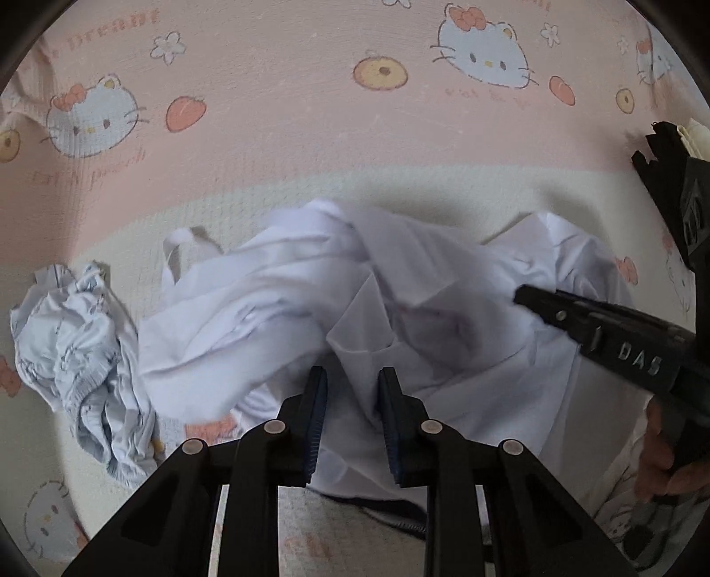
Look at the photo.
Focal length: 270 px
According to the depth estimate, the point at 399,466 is 65 millimetres from the camera.
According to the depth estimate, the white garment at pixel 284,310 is 119 millimetres from the camera.
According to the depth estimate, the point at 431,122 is 234 millimetres from the camera.
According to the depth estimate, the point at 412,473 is 63 millimetres from the camera.
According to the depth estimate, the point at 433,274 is 142 millimetres from the camera.
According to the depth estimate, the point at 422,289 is 138 millimetres from the camera.
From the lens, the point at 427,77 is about 252 millimetres away.
